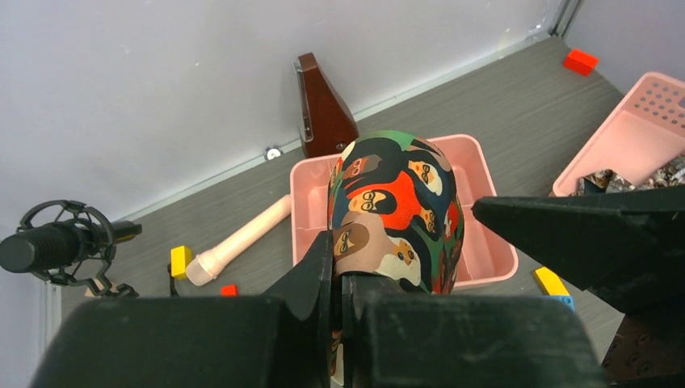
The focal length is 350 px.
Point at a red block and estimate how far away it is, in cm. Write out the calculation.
Pixel: (581, 62)
Opposite edges: (568, 56), (593, 68)
Apparent size = √((593 - 568)² + (68 - 56)²) = 28 px
True size ≈ 5.2 cm
Distance from the camera = focal length · true size / apparent size = 350 · 5.2 / 28 = 65.0 cm
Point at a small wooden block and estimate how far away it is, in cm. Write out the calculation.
Pixel: (182, 254)
Opposite edges: (181, 246), (181, 279)
Apparent size = 279 - 246 = 33 px
True size ≈ 5.7 cm
Distance from the camera = focal length · true size / apparent size = 350 · 5.7 / 33 = 60.5 cm
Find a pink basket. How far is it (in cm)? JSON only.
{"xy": [489, 263], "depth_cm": 53.8}
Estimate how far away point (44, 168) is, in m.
0.54
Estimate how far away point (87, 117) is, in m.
0.50
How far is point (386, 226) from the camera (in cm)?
11.1
